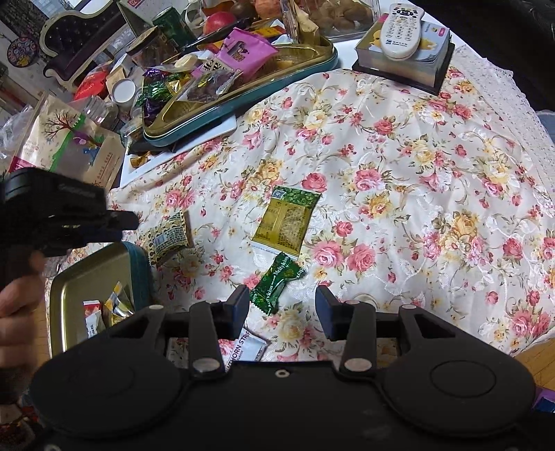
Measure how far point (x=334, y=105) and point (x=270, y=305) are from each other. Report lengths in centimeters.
24.0
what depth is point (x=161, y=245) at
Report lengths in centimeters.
29.3
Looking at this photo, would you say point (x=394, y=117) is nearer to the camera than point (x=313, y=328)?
No.
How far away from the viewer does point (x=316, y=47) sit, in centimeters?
29.4
